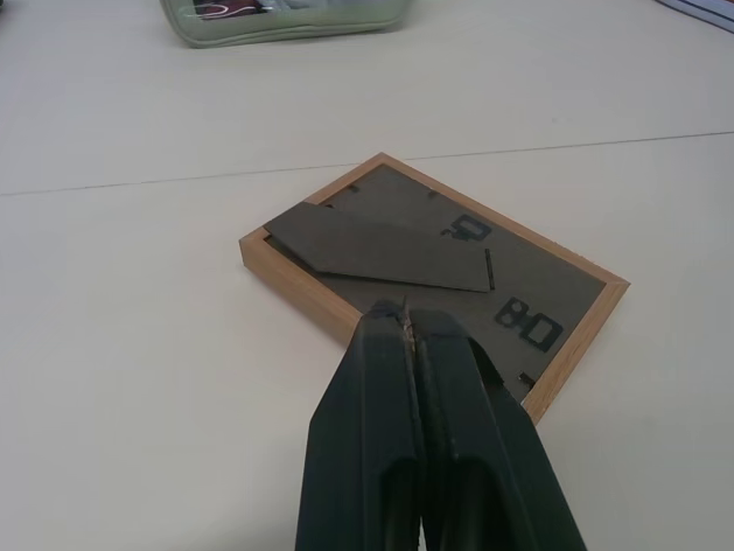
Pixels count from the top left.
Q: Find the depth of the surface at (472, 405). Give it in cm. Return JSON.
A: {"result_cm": 6.3}
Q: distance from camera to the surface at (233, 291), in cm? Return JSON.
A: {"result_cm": 23.1}
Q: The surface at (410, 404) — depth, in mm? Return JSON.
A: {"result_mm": 64}
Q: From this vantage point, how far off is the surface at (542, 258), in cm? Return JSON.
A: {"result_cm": 21.5}
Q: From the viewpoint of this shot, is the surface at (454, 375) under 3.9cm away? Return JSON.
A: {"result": false}
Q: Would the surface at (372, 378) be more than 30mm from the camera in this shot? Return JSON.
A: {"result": true}
